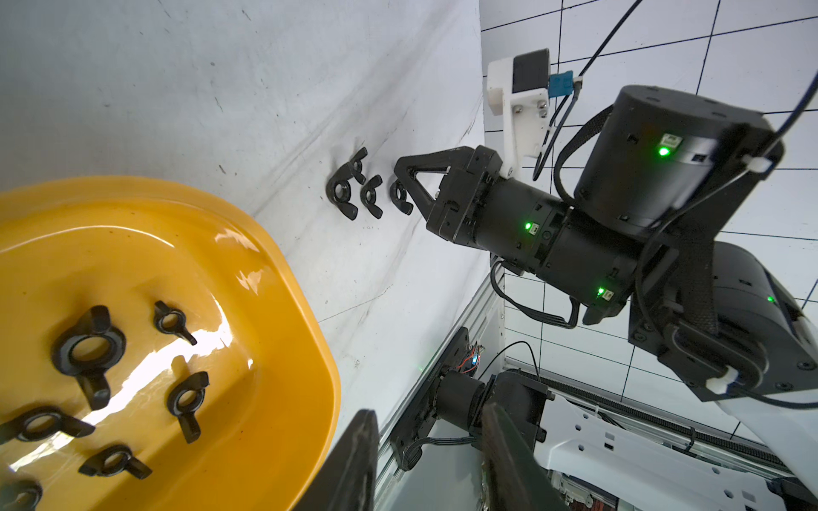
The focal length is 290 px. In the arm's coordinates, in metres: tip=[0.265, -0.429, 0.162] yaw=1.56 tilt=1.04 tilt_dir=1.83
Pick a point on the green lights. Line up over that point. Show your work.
Green lights: at (663, 152)
Where the gripper would land: (225, 324)
Offset right in the image ≈ 0.114 m
Offset up in the image ≈ 0.084 m
Image right, in the arm's axes = (cos(yaw), sin(yaw)) = (cos(1.56), sin(1.56)) = (0.011, 1.000)
Image up, in the arm's axes = (-sin(yaw), cos(yaw)) = (-1.000, 0.011)
Move = offset right × image right + offset up × image up = 0.114 × (0.011, 1.000) + 0.084 × (-1.000, 0.011) = (-0.083, 0.115) m
New position = tip + move = (0.265, -0.429) + (-0.083, 0.115) = (0.182, -0.314) m
Length of the move = √((-0.083)² + 0.115²) = 0.142 m
Lined up to begin with (within 0.02 m)? 0.142 ≥ 0.02, so no
